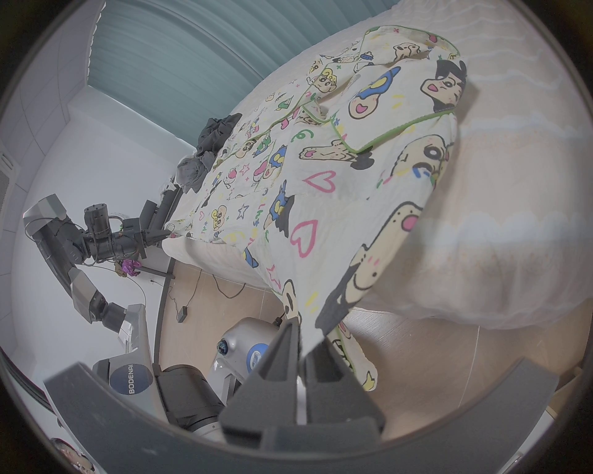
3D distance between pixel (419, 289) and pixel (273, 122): 331 mm
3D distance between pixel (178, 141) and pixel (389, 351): 3172 mm
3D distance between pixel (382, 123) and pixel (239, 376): 561 mm
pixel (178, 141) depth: 1911 mm
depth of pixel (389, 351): 350 mm
